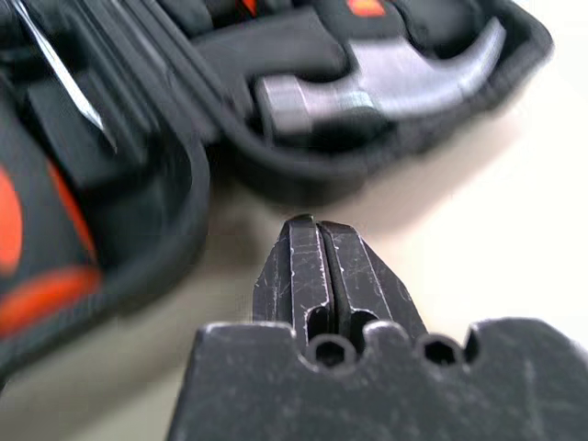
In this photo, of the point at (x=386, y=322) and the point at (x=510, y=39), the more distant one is the point at (x=510, y=39).
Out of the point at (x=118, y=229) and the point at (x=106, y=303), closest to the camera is the point at (x=106, y=303).
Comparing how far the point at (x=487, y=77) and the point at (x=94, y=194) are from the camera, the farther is the point at (x=487, y=77).
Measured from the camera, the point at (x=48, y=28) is 0.124 m away.
